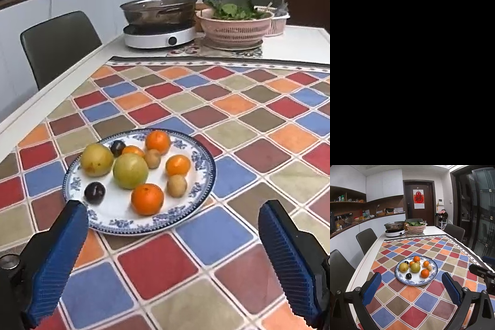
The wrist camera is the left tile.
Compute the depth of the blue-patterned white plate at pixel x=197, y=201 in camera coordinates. 34.4 centimeters
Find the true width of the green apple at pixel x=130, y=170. 4.8 centimeters
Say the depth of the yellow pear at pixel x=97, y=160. 39.2 centimeters
